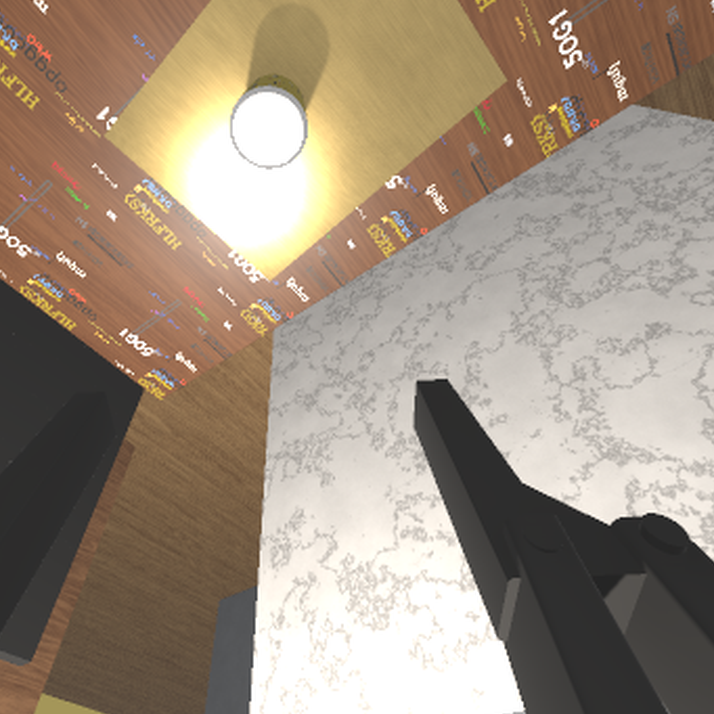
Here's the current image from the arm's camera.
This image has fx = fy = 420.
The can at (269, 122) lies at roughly 30.0 centimeters from the camera.
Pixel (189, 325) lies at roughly 56.4 centimeters from the camera.
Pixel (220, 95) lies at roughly 37.5 centimeters from the camera.
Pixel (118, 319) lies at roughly 54.0 centimeters from the camera.
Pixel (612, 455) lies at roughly 56.1 centimeters from the camera.
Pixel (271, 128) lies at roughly 30.3 centimeters from the camera.
